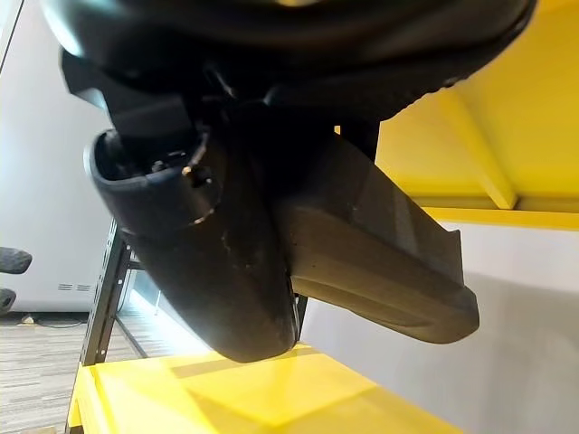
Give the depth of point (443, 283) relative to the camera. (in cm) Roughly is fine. 13 cm
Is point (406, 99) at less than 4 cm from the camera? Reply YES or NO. NO
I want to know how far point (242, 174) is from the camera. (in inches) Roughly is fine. 3 in
